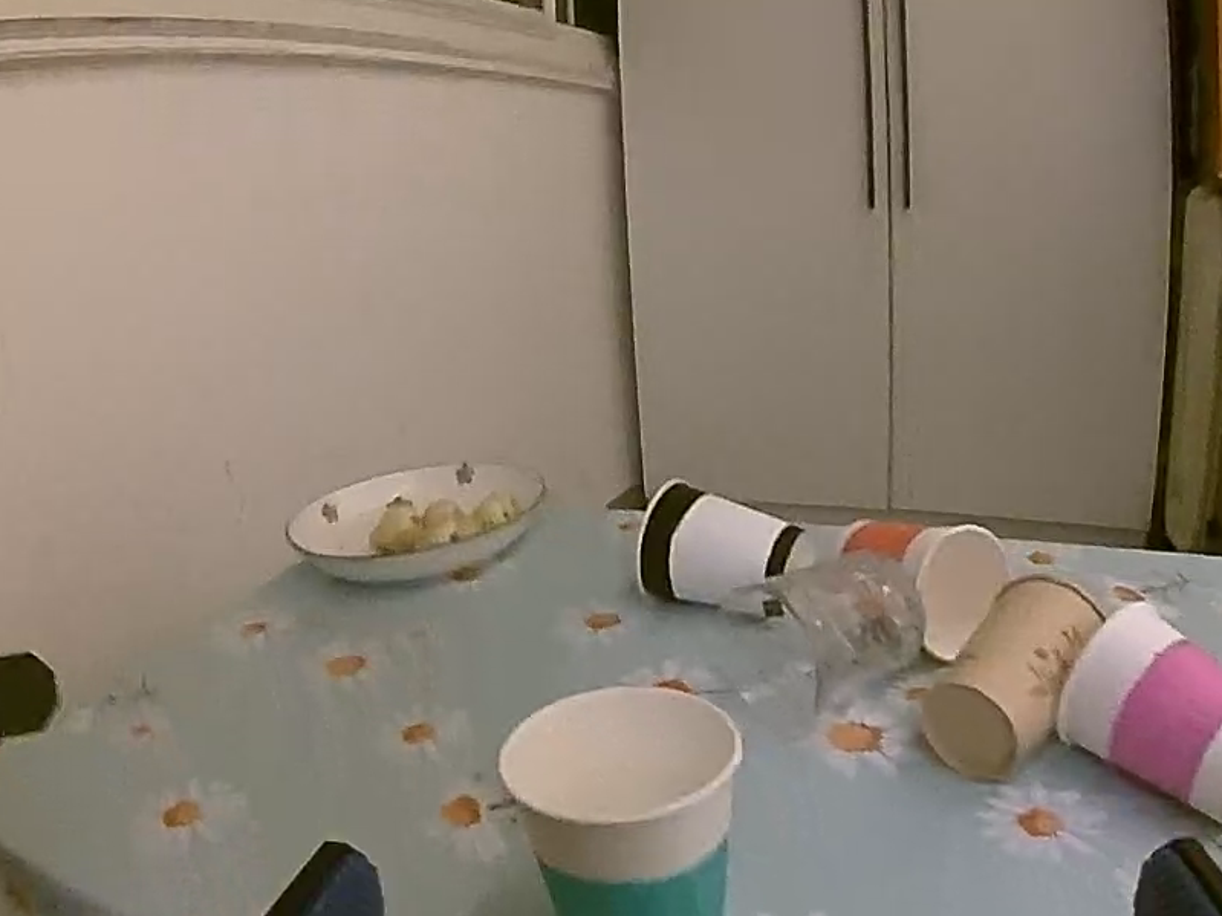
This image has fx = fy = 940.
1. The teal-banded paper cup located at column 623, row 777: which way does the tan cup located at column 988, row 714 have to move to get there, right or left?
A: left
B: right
A
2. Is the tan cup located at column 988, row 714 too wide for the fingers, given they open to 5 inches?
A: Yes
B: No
B
